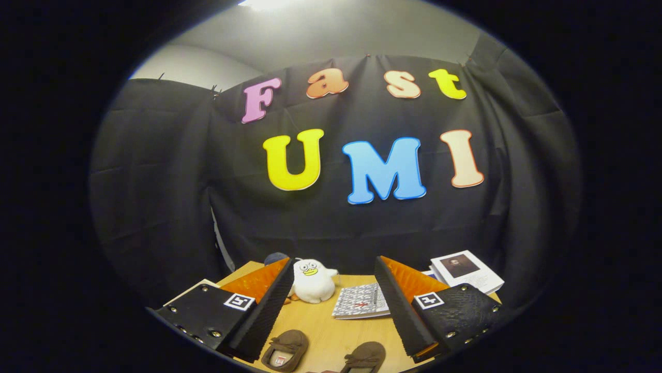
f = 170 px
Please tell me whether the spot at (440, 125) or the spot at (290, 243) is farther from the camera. spot at (290, 243)
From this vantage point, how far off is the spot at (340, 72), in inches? 29.0
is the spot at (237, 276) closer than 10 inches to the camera no
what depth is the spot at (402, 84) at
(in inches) 26.2
